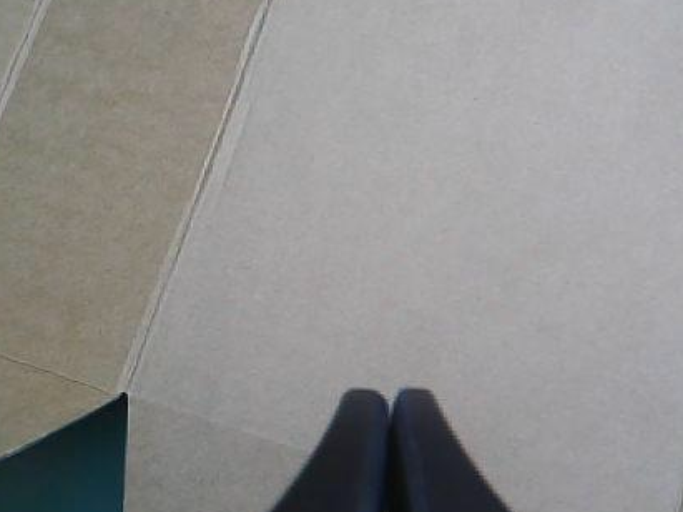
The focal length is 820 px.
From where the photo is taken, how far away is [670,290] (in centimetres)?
27.5

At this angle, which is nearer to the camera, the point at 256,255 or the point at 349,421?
the point at 349,421

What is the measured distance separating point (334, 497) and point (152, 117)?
0.834ft

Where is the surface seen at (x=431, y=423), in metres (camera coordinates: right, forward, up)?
(0.012, 0.106, -0.021)

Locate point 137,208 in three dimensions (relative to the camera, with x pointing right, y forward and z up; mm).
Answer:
(-76, 312, 18)

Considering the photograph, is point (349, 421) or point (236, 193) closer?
point (349, 421)

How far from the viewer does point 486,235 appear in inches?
11.39

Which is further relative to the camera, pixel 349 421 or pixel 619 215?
pixel 619 215

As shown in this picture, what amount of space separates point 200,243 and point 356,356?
0.072 metres

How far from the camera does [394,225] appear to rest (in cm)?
29.5

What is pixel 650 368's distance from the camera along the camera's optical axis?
0.888 feet

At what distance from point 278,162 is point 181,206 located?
4.0 cm

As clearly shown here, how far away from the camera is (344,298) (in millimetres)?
293

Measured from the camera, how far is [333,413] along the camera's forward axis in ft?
0.935

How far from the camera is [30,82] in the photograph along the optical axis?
0.330m

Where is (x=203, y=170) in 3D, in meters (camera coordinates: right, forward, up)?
(-0.052, 0.311, 0.032)

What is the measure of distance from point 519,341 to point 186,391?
0.386ft

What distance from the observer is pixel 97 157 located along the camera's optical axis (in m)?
0.319

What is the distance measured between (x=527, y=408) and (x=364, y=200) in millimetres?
93

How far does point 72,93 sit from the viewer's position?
32.6cm

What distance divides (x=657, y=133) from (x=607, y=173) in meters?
0.023
